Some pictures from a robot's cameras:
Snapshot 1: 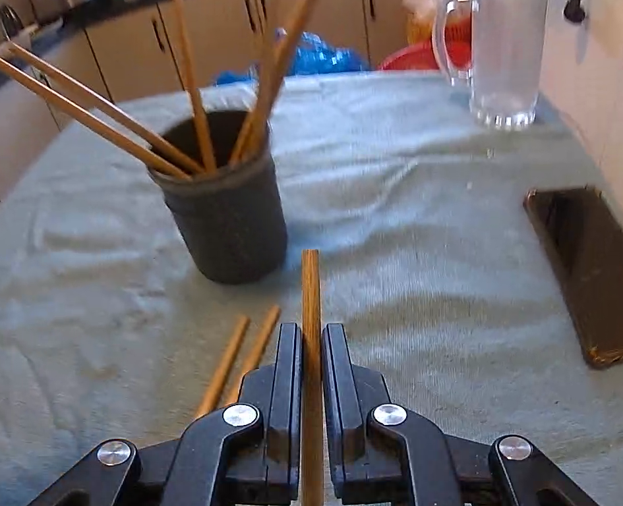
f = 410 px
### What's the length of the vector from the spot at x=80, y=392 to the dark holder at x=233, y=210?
~6.6 inches

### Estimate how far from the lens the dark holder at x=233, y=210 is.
~9.4 inches

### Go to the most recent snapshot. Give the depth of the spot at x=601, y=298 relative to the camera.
~8.8 inches

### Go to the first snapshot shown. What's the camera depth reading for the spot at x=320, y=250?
~11.8 inches

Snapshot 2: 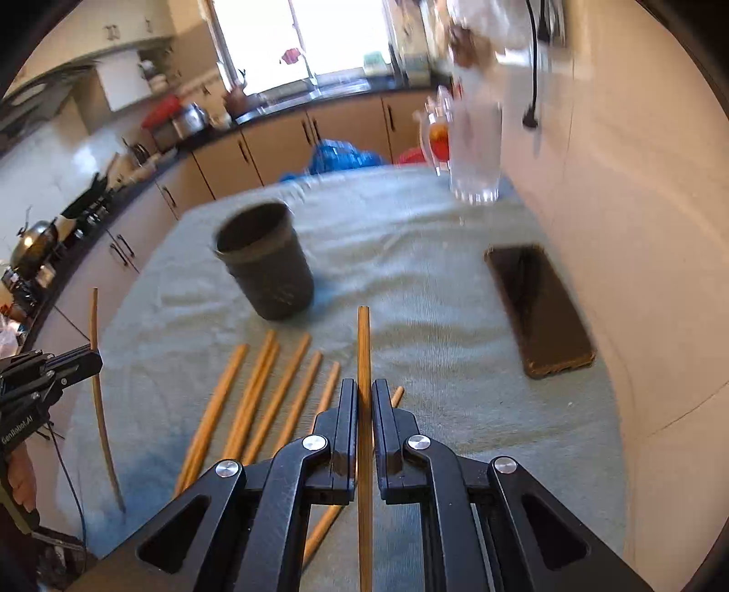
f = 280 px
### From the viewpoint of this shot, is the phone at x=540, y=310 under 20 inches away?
Yes

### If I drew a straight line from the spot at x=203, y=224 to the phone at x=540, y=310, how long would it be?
~23.2 inches

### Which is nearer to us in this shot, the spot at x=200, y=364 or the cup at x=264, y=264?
The cup at x=264, y=264

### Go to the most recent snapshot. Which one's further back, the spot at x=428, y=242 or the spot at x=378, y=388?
The spot at x=428, y=242

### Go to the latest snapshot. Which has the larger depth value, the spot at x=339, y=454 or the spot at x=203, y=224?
The spot at x=203, y=224

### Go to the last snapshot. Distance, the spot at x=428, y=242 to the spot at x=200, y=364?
~11.9 inches

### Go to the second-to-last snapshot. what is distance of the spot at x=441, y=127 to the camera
~15.6 inches

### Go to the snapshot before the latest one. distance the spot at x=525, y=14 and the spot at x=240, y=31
~48.0 inches

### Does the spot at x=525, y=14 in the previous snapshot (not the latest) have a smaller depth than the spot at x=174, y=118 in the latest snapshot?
Yes

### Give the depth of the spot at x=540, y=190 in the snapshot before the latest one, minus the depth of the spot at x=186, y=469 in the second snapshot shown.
4.3 inches

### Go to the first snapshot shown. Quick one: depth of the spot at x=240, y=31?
~50.2 inches

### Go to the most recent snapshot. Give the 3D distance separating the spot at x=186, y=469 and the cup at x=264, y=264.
~8.1 inches

